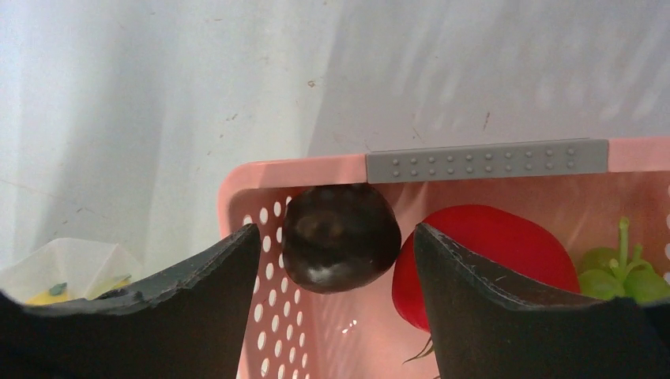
**Question:** To retreat from the red fruit at column 498, row 234, should a gripper at the image's centre head left or right in the picture?
**Answer:** left

**Question:** Swiping the red fruit at column 498, row 234 away from the gripper: left or right, from the camera's view?
**Answer:** right

